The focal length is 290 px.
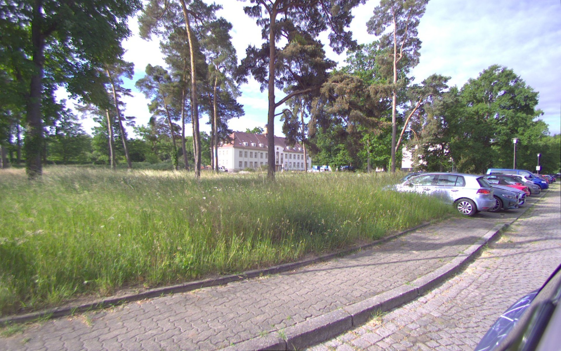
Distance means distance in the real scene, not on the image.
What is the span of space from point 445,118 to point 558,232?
215 ft

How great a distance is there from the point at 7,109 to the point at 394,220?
18842 millimetres

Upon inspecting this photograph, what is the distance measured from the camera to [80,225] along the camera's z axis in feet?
14.8

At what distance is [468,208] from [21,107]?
60.8ft

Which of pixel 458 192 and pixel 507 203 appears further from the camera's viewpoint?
pixel 507 203

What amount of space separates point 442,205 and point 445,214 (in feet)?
0.99

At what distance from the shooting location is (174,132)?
56245mm

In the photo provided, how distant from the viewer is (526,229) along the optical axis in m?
7.81

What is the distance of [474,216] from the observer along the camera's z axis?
9.64 metres

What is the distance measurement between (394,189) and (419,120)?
56.4m

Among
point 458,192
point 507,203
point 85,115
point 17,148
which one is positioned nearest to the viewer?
point 458,192

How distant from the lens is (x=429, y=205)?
823 centimetres

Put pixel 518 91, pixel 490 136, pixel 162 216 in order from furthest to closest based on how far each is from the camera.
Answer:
pixel 490 136
pixel 518 91
pixel 162 216

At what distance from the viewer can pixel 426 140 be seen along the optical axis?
55902 mm

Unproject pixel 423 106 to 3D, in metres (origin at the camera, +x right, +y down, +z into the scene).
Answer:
(28.73, -12.33, 56.85)

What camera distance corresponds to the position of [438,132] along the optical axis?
220 feet

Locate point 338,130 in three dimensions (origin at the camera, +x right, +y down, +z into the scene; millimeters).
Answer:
(3390, -2191, 15844)

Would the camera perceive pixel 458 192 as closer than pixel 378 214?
No

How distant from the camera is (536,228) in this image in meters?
8.04

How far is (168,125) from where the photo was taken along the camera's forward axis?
5574 centimetres

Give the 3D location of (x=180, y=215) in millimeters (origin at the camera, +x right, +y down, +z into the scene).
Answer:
(-1612, 698, 4845)

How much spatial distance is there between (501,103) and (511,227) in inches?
2941
